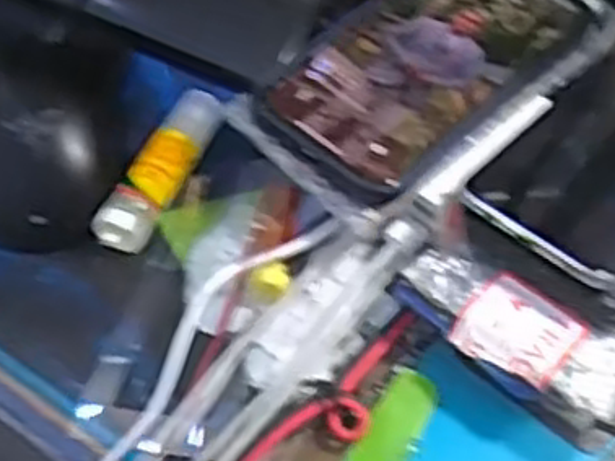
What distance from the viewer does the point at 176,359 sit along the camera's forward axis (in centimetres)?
40.0

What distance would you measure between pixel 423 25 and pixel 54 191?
7.09 inches

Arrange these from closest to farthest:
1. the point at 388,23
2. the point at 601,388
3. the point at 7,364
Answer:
the point at 601,388, the point at 7,364, the point at 388,23

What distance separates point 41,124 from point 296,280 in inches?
5.16

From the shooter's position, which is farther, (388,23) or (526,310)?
(388,23)

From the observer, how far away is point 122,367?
0.409 metres

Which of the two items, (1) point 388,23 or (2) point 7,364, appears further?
(1) point 388,23

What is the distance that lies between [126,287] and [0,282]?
52mm

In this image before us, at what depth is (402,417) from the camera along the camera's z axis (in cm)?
39.3

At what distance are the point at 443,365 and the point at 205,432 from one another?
10.0 centimetres

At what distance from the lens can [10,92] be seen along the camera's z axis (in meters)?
0.465

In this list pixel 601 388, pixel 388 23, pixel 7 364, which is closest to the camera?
pixel 601 388

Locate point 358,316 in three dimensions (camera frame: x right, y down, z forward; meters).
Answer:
(0.021, 0.035, 0.420)

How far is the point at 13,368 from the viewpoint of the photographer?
0.413 m

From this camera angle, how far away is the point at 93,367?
412mm

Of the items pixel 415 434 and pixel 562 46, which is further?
pixel 562 46

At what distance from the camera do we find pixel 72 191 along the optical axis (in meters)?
0.452

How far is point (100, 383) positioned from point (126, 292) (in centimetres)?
4.2

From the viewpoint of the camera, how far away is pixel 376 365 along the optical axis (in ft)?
1.336

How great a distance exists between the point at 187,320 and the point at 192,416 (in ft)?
0.123

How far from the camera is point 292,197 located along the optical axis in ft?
1.490

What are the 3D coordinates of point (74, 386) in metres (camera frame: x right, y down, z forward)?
(-0.091, 0.061, 0.407)

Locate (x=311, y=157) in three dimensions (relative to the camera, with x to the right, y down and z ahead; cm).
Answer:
(0.2, -3.0, 41.6)
